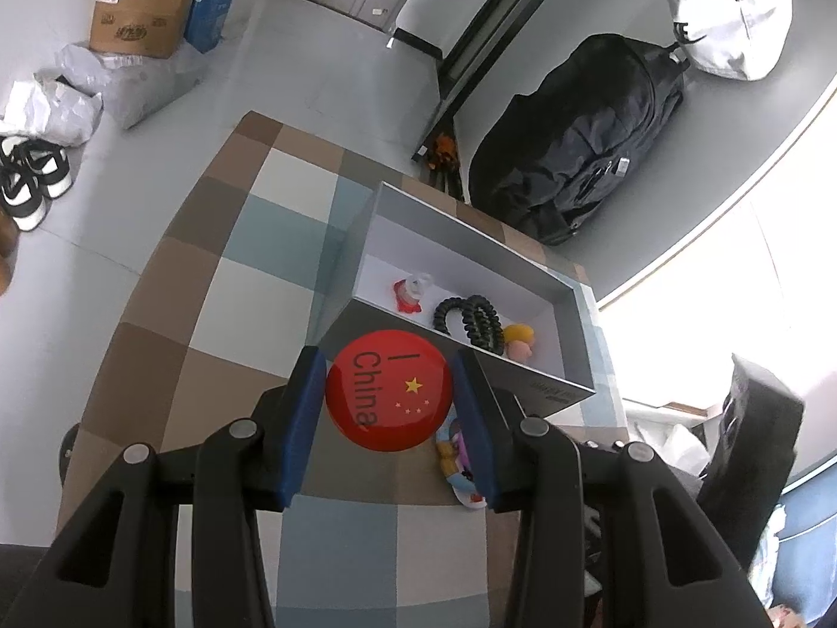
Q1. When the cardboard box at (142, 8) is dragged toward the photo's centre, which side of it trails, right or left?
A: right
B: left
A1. B

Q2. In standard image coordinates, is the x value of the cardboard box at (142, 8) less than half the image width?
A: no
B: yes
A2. B

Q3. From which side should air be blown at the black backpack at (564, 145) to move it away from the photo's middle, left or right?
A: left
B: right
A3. A

